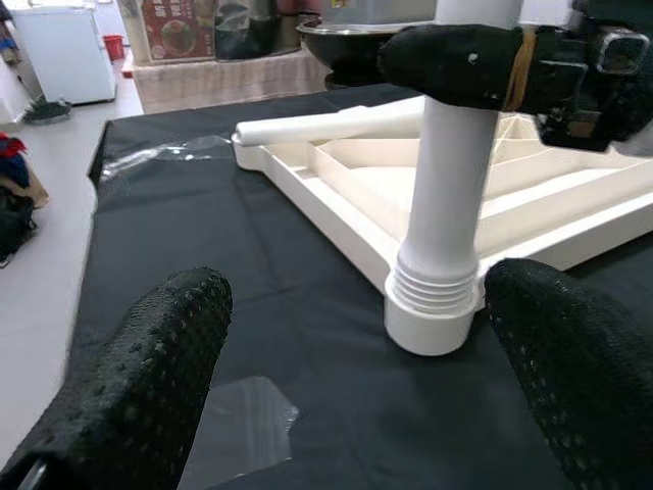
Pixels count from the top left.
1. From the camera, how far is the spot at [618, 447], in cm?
6.0
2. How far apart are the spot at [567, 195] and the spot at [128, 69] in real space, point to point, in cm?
106.2
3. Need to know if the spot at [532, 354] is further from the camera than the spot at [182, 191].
No.
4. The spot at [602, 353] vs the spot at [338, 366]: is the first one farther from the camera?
No.
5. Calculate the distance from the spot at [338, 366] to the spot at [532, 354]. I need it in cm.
17.2
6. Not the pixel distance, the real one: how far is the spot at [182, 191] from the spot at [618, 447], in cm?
42.5
